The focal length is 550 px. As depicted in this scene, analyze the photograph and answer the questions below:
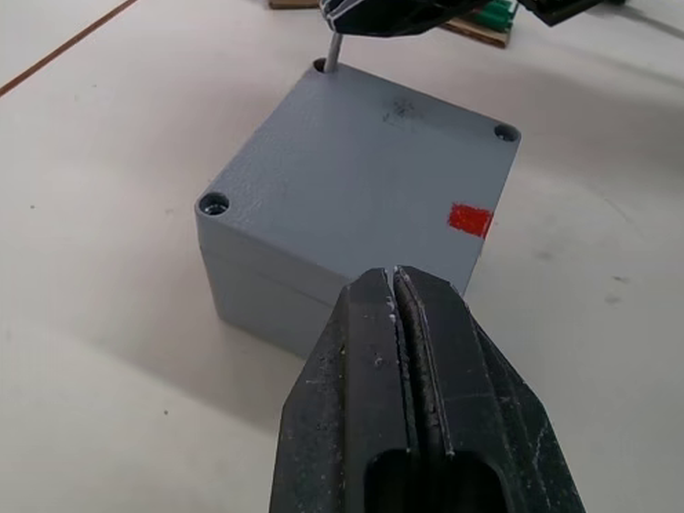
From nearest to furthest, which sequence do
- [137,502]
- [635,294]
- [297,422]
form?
[297,422] → [137,502] → [635,294]

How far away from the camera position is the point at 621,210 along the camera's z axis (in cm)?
23.1

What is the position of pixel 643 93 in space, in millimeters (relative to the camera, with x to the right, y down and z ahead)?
(158, -86, 283)

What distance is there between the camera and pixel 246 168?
0.490 feet

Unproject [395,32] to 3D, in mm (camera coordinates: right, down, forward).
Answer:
(17, -71, 170)

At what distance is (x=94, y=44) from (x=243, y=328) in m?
0.167

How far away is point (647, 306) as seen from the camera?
0.203 m

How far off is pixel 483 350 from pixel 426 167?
95 millimetres

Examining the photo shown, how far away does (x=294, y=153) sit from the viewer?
0.508 ft

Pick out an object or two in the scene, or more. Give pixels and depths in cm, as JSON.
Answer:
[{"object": "thin metal screw", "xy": [333, 50], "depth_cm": 17.2}, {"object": "lid", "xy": [367, 175], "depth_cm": 15.3}]

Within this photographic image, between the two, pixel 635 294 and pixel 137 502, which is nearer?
pixel 137 502

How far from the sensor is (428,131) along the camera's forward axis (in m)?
0.165

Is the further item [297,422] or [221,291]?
[221,291]

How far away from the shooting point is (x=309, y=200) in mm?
145

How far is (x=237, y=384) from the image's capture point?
0.552 feet

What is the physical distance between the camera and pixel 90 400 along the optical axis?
0.160 metres

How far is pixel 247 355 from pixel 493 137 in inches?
4.03

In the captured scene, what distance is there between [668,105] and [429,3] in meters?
0.185
